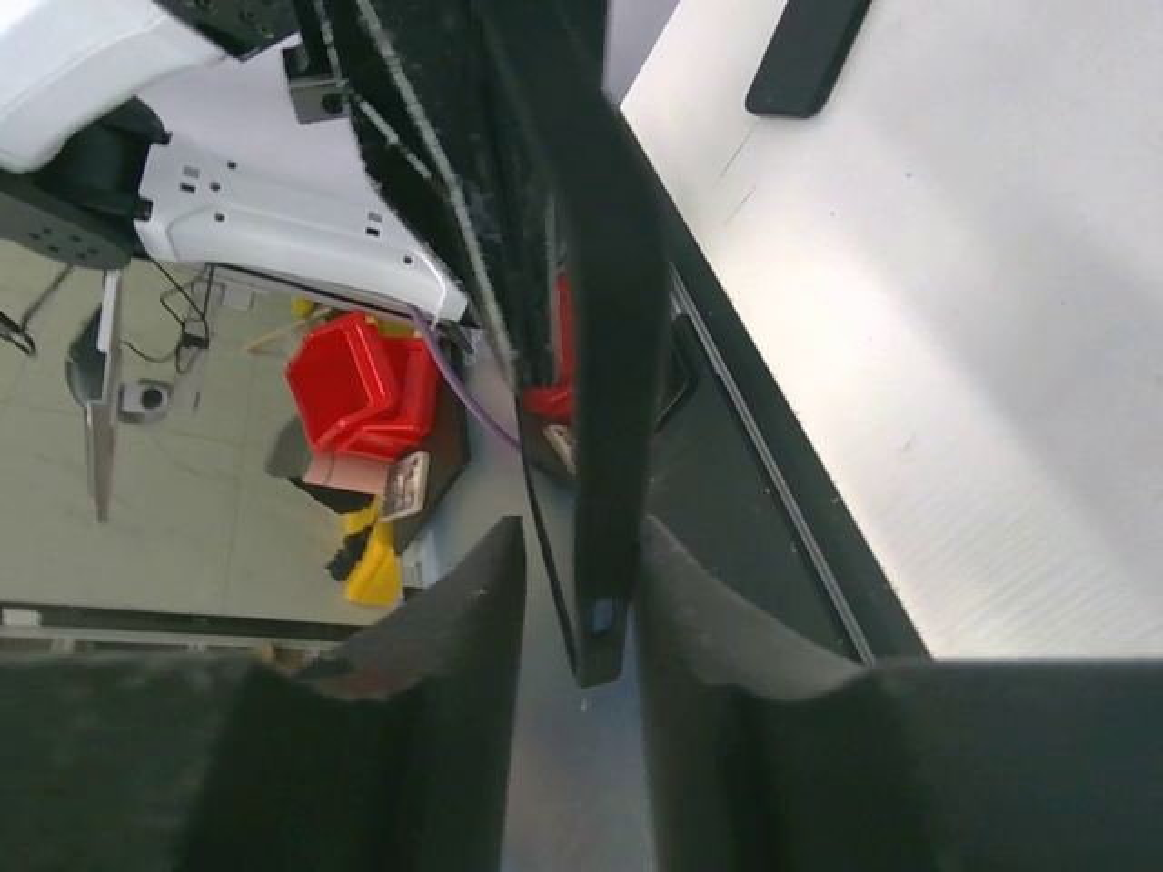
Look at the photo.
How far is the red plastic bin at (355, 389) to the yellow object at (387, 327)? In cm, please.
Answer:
~8.7cm.
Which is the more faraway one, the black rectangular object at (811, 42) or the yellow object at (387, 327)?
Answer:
The yellow object.
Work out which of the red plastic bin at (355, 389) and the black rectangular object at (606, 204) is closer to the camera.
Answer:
The black rectangular object.
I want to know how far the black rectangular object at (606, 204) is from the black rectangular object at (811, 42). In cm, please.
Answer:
~44.8cm.
